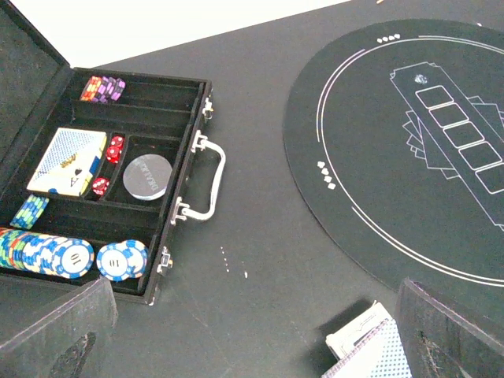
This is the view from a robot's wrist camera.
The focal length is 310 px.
Query: Splitting the image down the middle, would the right piece hold more or less of the silver disc than the left piece?
a: more
b: less
Result: b
Query: Would shoving the silver disc rightward bring it closer to the middle of the picture?
a: no
b: yes
Result: b
Query: Would you be wrong to say the black case near x=161, y=113 is in neither the centre nor the left of the picture?
a: yes
b: no
Result: a
